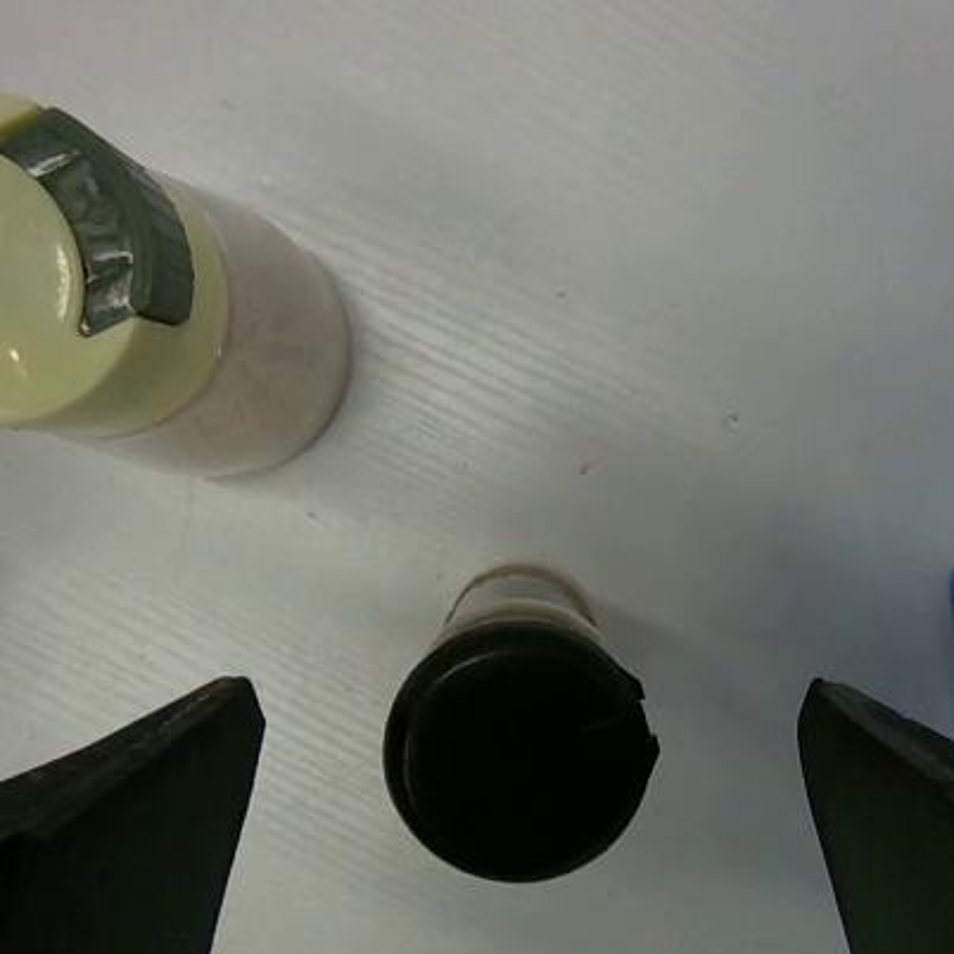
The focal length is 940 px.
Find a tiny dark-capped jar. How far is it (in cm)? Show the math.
Pixel: (520, 760)
Opposite edges: (417, 664), (638, 803)
Span in pixels = sqrt((638 - 417)^2 + (803 - 664)^2) = 261 px
Real span: about 3.9 cm
Depth = focal length * real span / span in pixels = 940 * 3.9 / 261 = 14.0 cm
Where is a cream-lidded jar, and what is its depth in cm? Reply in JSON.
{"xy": [34, 262], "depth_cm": 13.0}
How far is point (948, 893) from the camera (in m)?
0.092
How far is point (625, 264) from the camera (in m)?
0.233
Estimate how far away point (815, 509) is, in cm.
23.9
